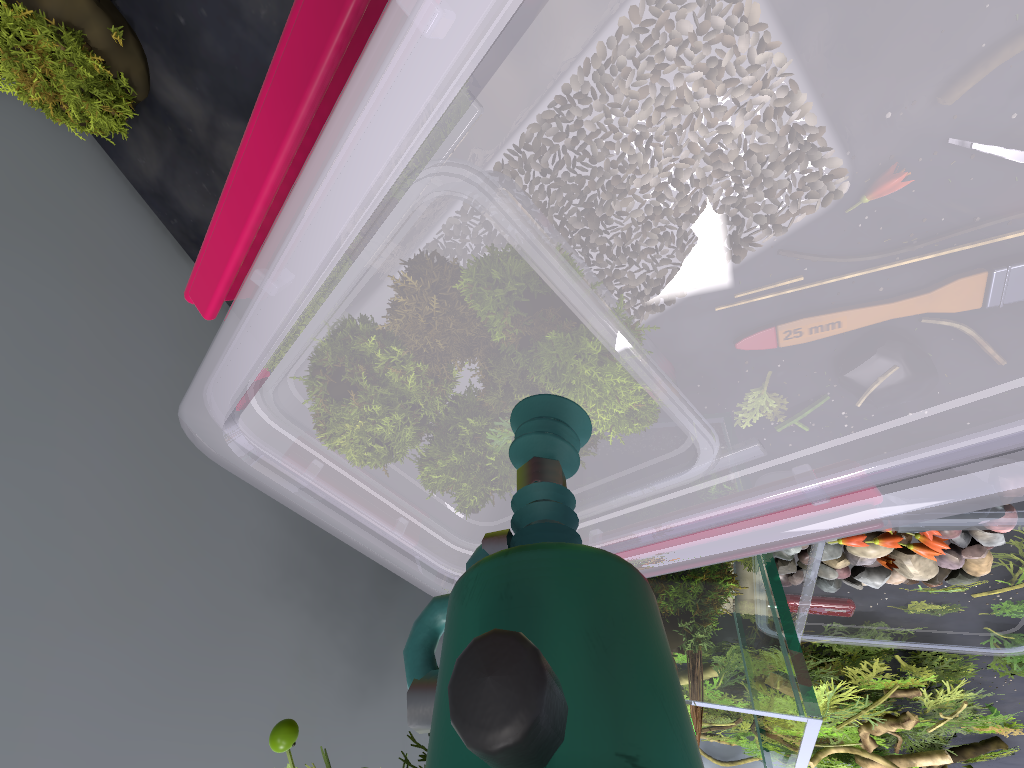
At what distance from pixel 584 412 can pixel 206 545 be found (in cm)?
34.6

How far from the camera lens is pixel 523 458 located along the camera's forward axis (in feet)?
0.36

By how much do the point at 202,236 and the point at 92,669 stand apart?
0.29 metres

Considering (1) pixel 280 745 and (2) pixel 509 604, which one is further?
(1) pixel 280 745

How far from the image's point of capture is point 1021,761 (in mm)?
562

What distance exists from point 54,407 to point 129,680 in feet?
0.60

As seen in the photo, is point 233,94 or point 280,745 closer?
point 280,745

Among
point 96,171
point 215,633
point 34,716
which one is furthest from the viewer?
point 215,633

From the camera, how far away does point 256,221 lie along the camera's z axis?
0.10 meters

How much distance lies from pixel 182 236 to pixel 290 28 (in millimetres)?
314

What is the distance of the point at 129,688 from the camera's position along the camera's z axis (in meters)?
0.26

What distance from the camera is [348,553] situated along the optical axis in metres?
0.44

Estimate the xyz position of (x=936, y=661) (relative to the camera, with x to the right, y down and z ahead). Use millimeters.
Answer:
(453, 296, 425)

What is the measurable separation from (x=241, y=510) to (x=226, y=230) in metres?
0.32

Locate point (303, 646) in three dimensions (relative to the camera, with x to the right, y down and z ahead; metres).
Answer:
(-0.197, 0.248, 0.375)

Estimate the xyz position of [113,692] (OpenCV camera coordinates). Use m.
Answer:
(-0.252, 0.195, 0.252)

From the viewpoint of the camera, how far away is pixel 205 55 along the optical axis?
0.22 meters

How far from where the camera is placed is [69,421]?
0.25 m

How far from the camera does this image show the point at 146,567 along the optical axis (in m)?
0.28

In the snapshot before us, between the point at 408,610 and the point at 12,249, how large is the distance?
495mm

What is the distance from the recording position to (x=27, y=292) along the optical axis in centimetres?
23.9

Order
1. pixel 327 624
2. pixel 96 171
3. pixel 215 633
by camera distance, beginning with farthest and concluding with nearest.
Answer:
pixel 327 624 → pixel 215 633 → pixel 96 171

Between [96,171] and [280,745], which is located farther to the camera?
[96,171]
